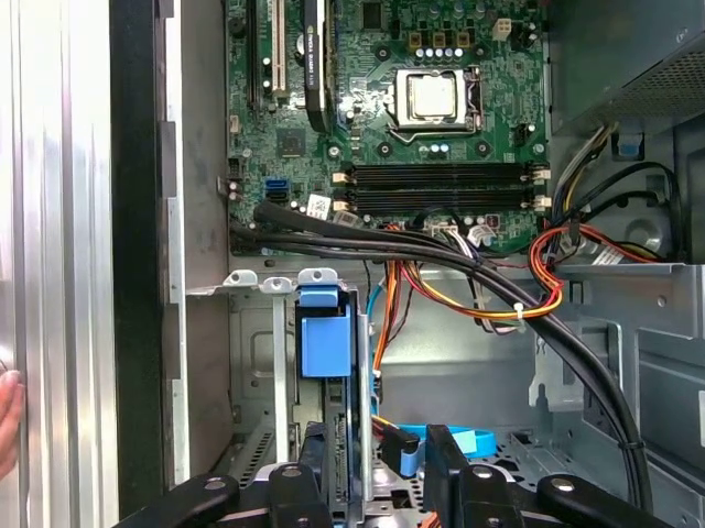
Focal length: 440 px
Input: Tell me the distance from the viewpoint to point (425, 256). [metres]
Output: approx. 0.272 meters
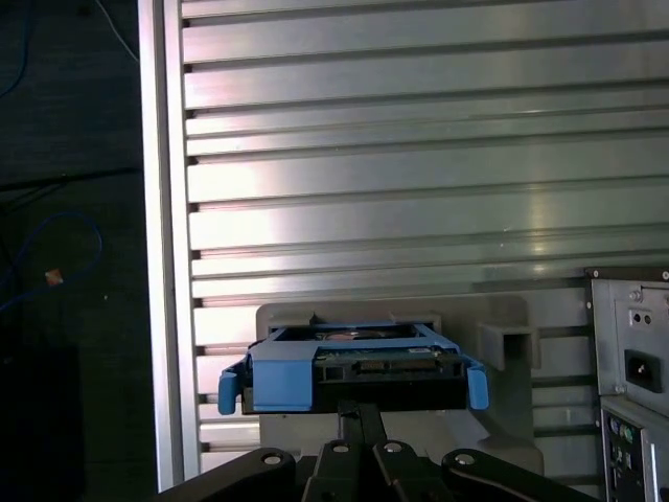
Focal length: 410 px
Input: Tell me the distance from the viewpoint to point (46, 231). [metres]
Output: approx. 1.177 meters
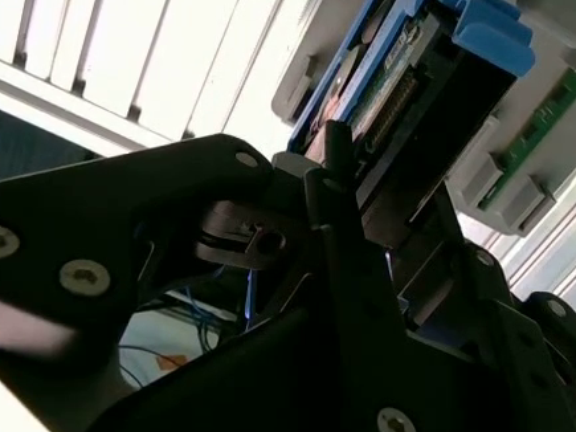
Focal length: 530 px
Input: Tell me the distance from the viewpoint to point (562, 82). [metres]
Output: approx. 0.314 meters
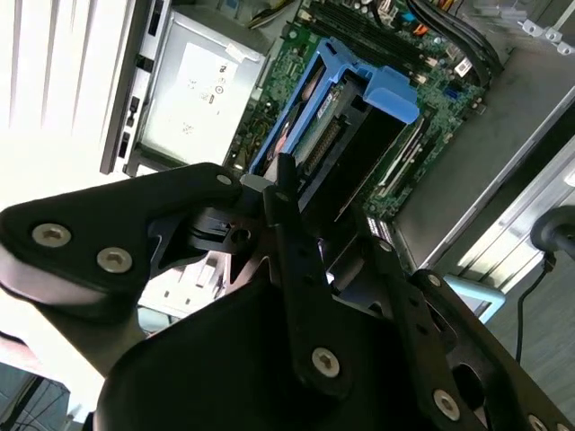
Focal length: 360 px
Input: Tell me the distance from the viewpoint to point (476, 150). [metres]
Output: approx. 0.395 meters
